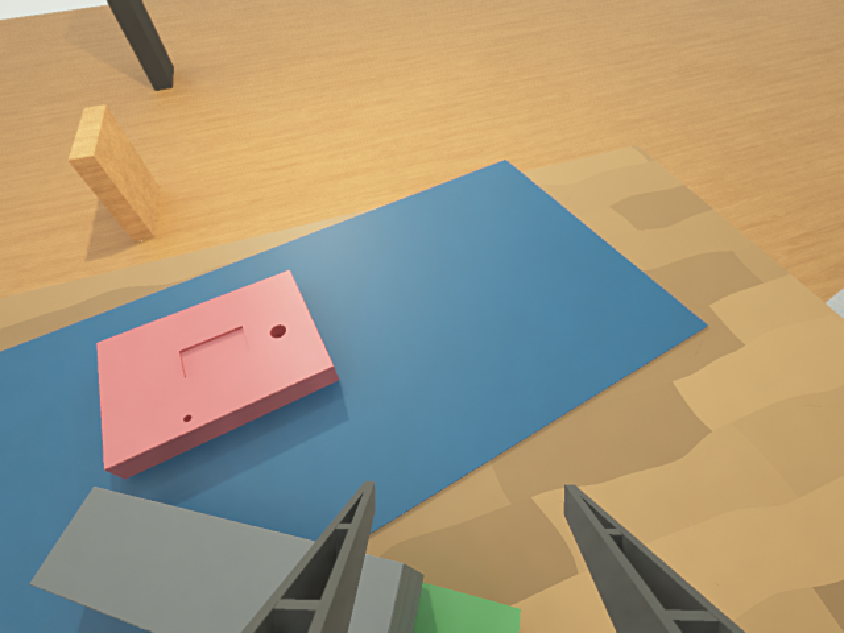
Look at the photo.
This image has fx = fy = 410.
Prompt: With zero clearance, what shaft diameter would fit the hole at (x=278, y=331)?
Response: About 1.3 centimetres.

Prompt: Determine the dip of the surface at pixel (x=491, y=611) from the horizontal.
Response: About 0 degrees.

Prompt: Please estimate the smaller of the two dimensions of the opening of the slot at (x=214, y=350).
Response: About 2.7 centimetres.

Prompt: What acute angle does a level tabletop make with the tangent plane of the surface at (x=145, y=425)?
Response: About 0 degrees.

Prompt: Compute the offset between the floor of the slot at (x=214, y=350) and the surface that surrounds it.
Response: About 0.3 centimetres.

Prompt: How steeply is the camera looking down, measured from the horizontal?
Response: About 54 degrees.

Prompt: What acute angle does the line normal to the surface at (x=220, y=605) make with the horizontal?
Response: About 78 degrees.

